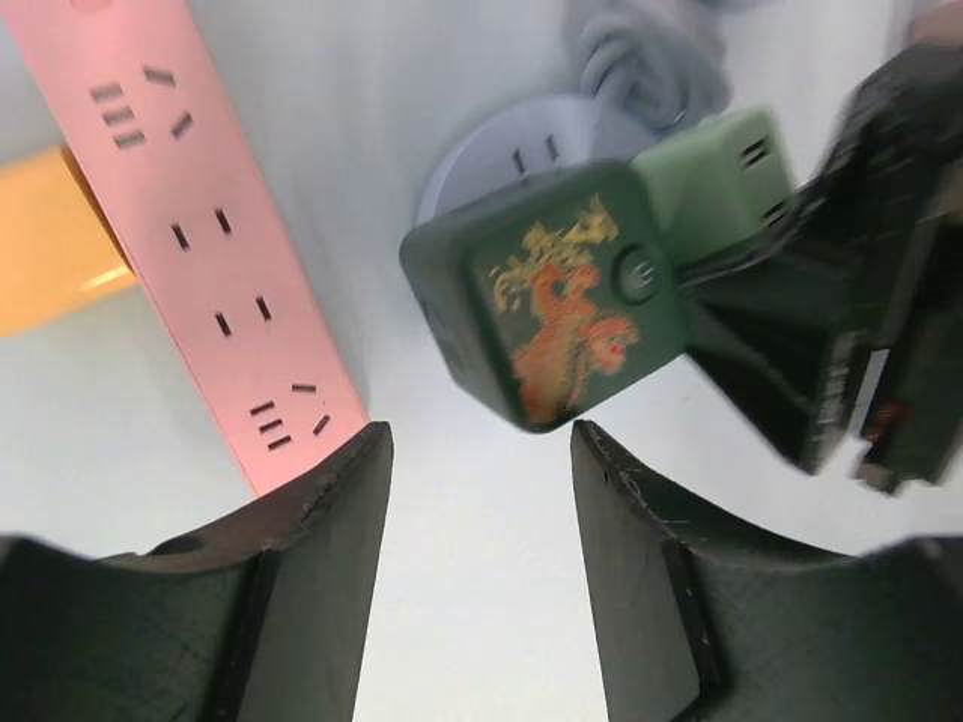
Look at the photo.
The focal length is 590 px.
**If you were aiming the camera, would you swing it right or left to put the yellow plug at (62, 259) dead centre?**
left

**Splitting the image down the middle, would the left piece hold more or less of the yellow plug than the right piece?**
more

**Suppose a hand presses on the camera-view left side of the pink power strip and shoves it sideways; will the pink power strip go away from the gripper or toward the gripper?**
toward the gripper

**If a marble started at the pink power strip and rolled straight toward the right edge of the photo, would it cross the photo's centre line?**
yes

